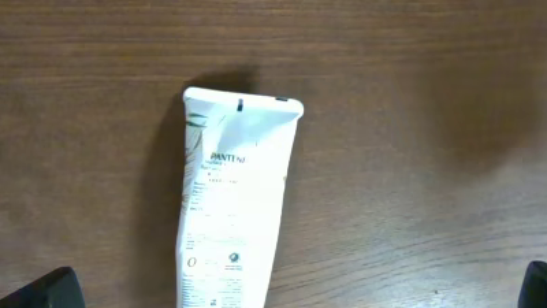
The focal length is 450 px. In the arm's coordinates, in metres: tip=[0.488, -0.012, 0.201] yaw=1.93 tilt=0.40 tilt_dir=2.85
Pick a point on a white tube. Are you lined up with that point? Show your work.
White tube: pixel (241, 126)
Spot straight below the gripper: (228, 148)
Error right in the picture ≈ 0.008 m
Error up in the picture ≈ 0.013 m
Picture right, in the arm's axes = (cos(yaw), sin(yaw)) = (cos(1.93), sin(1.93)) = (-0.352, 0.936)
Picture up, in the arm's axes = (-sin(yaw), cos(yaw)) = (-0.936, -0.352)
Move = error right × picture right + error up × picture up = 0.008 × (-0.352, 0.936) + 0.013 × (-0.936, -0.352) = (-0.015, 0.003) m
Goal = tip + move = (0.488, -0.012) + (-0.015, 0.003) = (0.473, -0.009) m
Length of the move = √((-0.015)² + 0.003²) = 0.015 m
Lined up (within 0.02 m)? 0.015 < 0.02, so yes
